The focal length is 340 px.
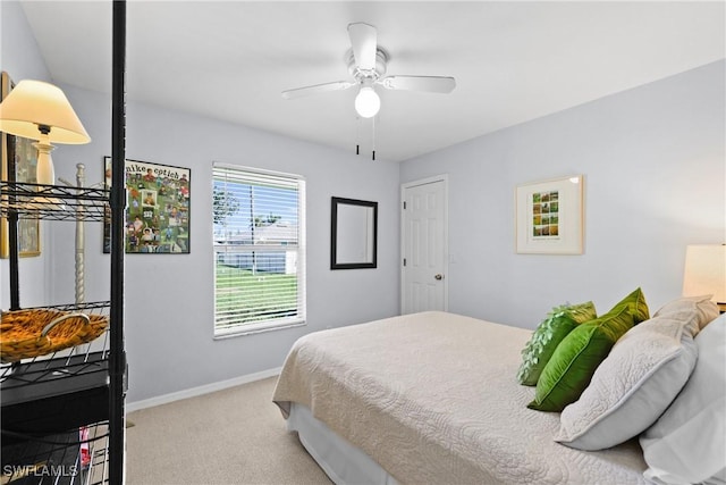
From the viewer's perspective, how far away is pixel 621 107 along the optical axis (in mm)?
2693

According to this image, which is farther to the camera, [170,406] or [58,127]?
[170,406]

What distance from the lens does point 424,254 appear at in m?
4.41

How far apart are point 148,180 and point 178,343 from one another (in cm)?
144

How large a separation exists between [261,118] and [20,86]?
7.65 ft

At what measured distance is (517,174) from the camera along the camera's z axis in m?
3.40

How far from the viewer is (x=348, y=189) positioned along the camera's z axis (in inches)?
167

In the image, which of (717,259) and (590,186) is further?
(590,186)

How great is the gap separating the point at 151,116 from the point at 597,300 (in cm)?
406

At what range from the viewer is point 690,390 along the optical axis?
100 centimetres

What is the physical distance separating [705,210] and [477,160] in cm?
194

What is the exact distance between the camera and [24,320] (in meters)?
0.90

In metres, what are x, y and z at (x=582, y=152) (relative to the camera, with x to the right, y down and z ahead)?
(1.89, -0.77, 2.93)

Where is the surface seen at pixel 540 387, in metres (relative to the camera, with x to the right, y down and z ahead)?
(0.70, 0.58, 1.35)

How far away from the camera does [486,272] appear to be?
3684 millimetres

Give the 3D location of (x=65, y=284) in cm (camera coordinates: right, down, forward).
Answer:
(-220, 31, 252)

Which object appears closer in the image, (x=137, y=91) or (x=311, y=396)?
(x=311, y=396)

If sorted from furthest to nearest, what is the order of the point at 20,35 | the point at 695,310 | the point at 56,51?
1. the point at 56,51
2. the point at 20,35
3. the point at 695,310

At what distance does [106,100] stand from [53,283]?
1448mm

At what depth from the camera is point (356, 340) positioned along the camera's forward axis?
2.29 m

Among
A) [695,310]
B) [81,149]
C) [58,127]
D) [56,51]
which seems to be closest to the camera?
[58,127]

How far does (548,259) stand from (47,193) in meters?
3.42

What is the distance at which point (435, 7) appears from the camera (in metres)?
1.74
